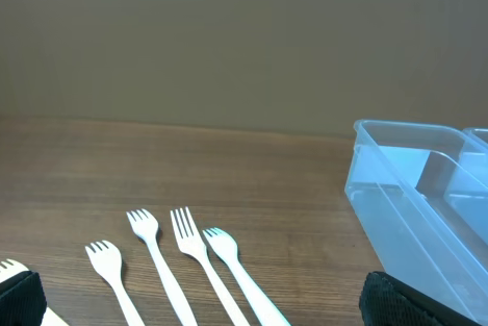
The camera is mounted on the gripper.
is the gripper right of the white fork at column 191, row 246
Yes
If we only count the gripper's forward direction, how far is the white fork at column 191, row 246 from the fingertips (mm)? Leave out the unit.
206
